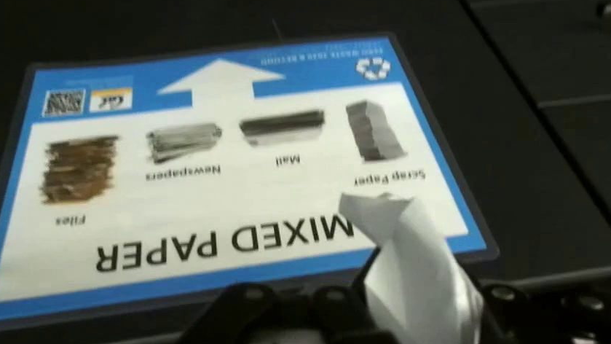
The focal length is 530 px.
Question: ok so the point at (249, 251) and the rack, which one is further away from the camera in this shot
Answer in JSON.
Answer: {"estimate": null}

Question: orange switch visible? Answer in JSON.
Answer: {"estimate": false}

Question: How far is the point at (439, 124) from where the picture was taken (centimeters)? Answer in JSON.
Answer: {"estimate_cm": 37.4}

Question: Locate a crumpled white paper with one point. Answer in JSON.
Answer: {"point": [405, 280]}

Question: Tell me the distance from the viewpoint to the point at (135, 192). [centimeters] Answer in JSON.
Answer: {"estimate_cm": 33.1}

